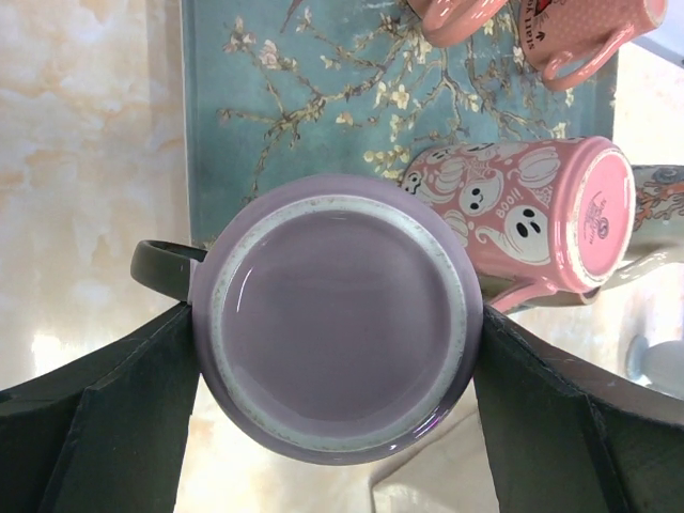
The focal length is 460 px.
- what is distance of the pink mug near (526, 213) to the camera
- around 243 mm
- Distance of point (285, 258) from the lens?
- around 129 mm
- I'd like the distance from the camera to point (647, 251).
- around 373 mm
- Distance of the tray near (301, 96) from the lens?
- around 263 mm
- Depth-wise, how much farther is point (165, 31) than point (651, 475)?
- around 158 mm
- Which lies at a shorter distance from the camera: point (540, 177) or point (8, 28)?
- point (8, 28)
